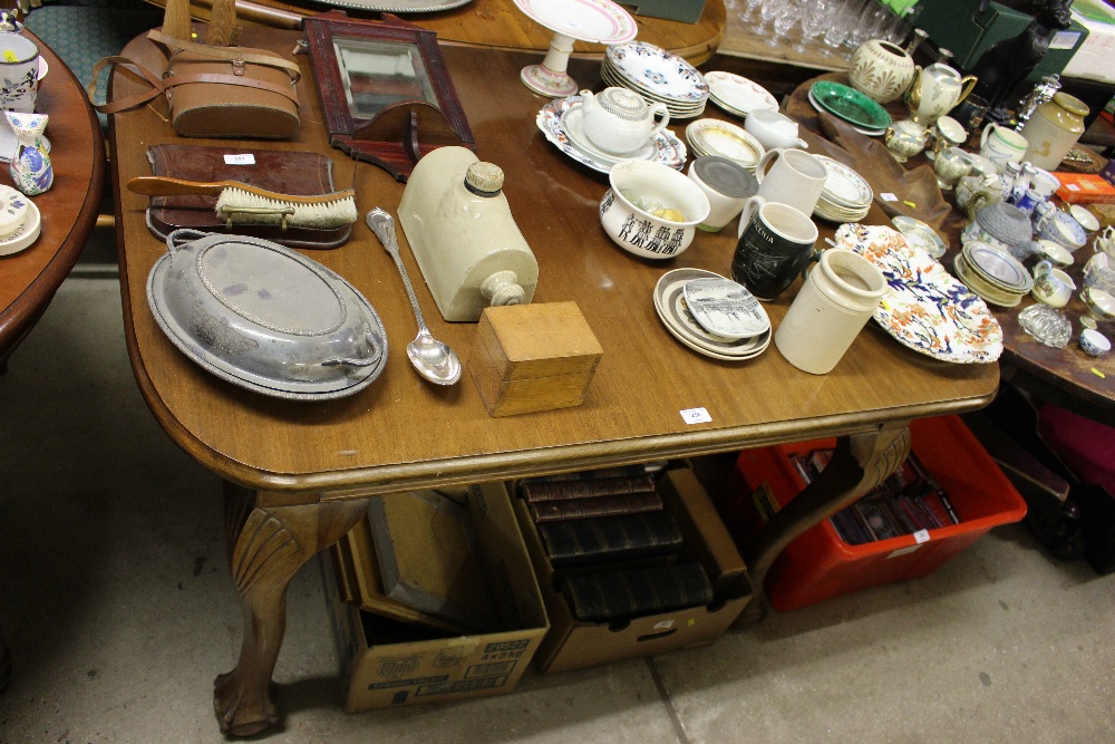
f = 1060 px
Would a ruler show the cardboard box at pixel 660,625 as wider than 0.6 m? Answer yes or no.
Answer:
no
Need to know how long the oval silver plated tray at pixel 265,317 is before moving on. Answer in metres.
Answer:
roughly 0.26 m
How much distance separates the camera from the silver serving spoon, in metres?
Answer:
roughly 1.17 m
